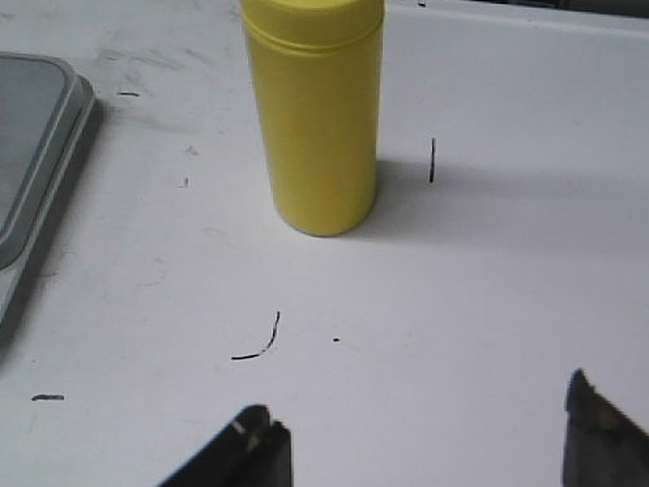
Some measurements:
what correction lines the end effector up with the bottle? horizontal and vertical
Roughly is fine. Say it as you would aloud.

Four centimetres to the left, then seven centimetres up.

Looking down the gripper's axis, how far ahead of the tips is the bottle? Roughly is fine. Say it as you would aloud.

Eighteen centimetres.

